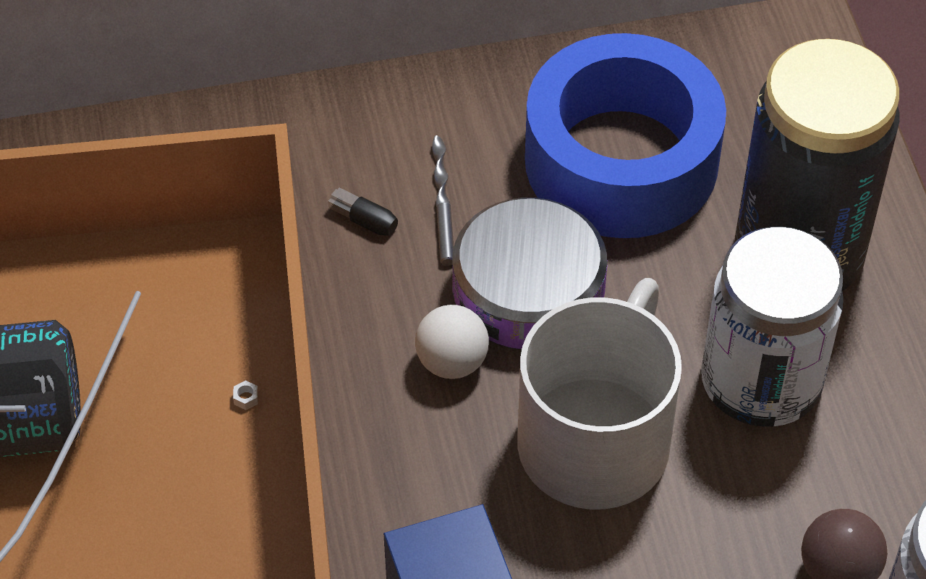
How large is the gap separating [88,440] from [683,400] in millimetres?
319

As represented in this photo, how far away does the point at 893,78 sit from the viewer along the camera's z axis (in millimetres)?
1131

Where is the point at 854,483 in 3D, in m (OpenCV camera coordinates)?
(0.206, 0.102, 1.158)

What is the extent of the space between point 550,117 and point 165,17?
0.976 ft

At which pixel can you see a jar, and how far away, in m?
[822, 147], 1.116 m

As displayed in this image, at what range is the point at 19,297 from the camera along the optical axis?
1225 mm

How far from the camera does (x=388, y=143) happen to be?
1.293 m

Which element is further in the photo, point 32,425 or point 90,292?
point 90,292

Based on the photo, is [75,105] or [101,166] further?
[75,105]

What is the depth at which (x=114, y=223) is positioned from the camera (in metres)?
1.246

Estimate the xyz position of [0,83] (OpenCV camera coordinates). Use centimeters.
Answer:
(-29.9, -13.3, 141.9)

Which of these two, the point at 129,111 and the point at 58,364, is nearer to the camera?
the point at 58,364

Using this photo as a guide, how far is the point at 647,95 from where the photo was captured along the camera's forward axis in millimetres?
1290

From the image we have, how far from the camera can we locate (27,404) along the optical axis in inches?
43.93

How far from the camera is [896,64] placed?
2.577m

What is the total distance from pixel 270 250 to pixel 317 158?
0.073 m

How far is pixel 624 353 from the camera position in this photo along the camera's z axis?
3.820 ft

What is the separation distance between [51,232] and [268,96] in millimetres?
158
